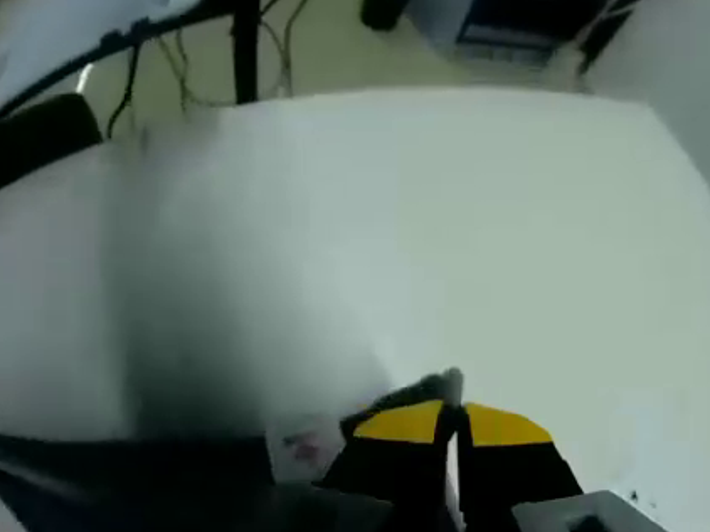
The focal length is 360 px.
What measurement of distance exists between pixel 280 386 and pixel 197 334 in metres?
0.065

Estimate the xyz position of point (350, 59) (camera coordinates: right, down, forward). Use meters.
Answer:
(-0.067, -0.991, 1.539)

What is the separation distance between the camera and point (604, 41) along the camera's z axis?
1.542m

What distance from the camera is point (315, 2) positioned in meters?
1.760

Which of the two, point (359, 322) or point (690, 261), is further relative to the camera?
point (690, 261)

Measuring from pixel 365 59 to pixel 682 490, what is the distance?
1.876 meters

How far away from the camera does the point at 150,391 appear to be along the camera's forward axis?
199mm

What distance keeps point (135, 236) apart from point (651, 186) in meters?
0.623

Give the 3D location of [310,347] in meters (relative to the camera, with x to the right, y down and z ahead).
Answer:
(-0.031, 0.053, 0.231)

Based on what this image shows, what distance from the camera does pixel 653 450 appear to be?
0.213 meters

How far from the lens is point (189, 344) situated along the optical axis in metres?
0.217

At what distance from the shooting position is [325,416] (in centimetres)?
21.3

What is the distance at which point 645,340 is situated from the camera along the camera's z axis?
26.4cm

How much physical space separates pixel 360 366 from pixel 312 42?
1803mm

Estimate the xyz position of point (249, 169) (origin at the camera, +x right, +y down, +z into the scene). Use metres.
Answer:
(-0.090, -0.077, 0.282)

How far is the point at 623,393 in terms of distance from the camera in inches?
9.35

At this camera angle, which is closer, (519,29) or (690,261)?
(690,261)

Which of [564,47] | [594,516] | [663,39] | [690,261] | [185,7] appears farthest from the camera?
[564,47]

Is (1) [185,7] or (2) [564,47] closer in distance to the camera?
(1) [185,7]

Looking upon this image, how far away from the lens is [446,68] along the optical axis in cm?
163.2

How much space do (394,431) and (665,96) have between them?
250.1cm

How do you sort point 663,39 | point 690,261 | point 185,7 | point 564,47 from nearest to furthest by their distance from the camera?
point 185,7
point 690,261
point 663,39
point 564,47

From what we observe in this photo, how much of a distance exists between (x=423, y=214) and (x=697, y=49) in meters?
2.342
